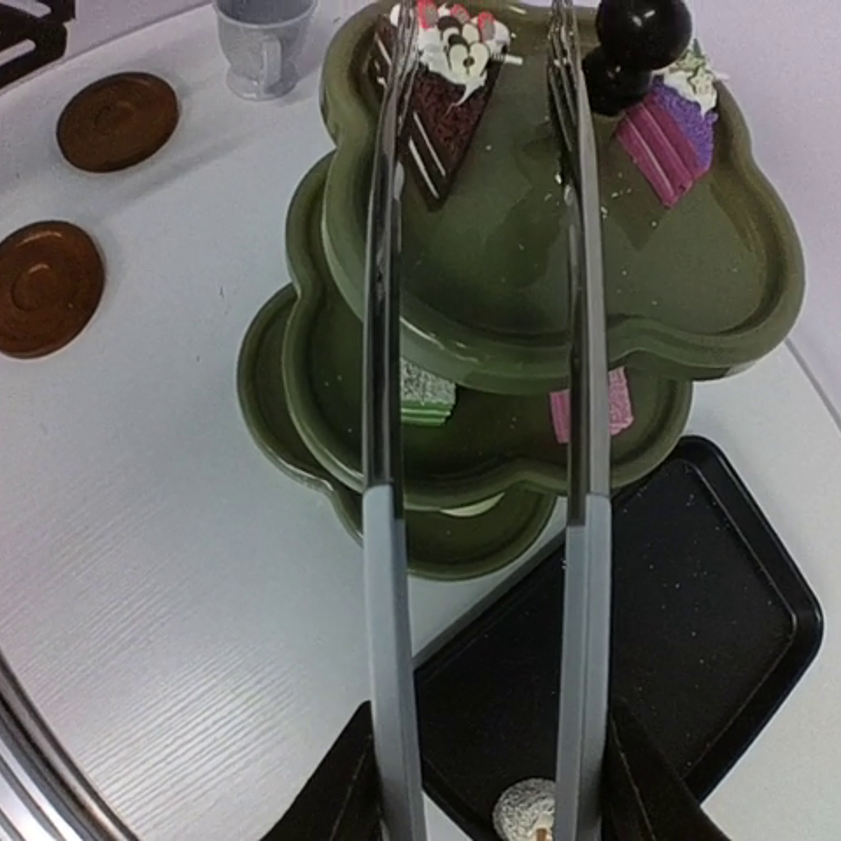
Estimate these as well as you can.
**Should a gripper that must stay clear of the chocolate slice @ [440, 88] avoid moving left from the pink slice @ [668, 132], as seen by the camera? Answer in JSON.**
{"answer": "yes"}

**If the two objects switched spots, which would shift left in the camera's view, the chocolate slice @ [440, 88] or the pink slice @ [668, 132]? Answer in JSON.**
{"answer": "the pink slice"}

